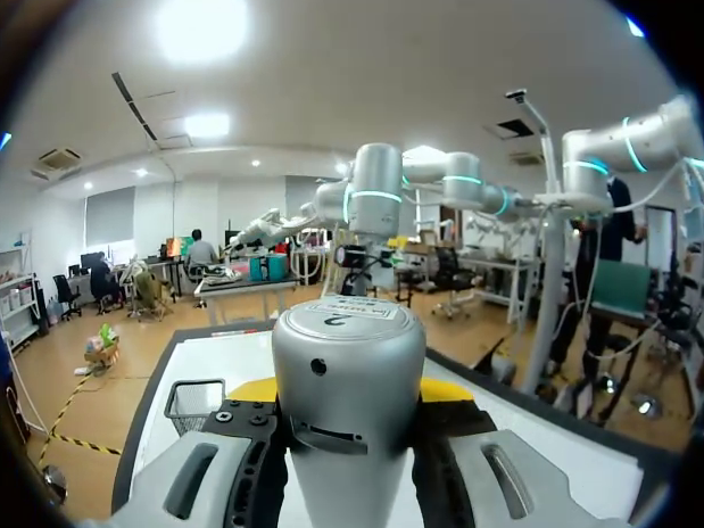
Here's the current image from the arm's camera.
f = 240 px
- point [483, 271] compared to point [503, 263], nearer: point [503, 263]
- point [380, 397] compared to point [391, 172], nearer: point [380, 397]
- point [527, 359] compared to point [419, 154], nearer: point [527, 359]
- point [192, 208] camera depth: 4.0 m
